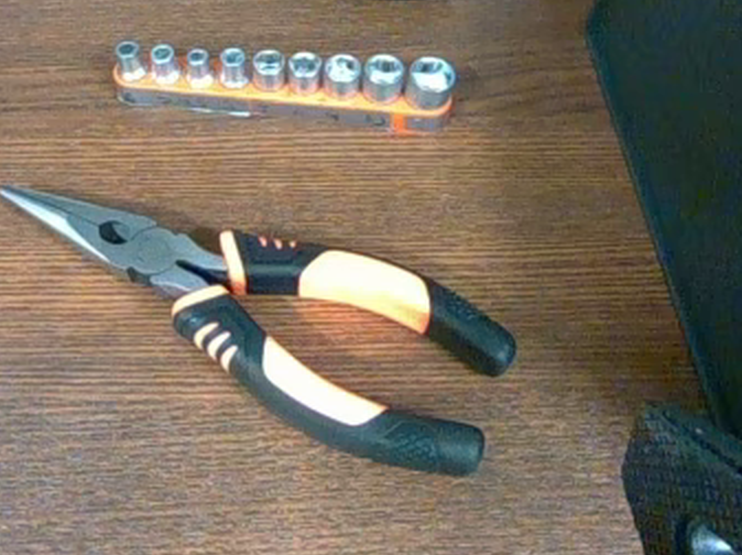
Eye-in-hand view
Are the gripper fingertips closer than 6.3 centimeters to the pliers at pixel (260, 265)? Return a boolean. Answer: False
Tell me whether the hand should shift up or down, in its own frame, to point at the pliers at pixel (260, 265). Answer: Down
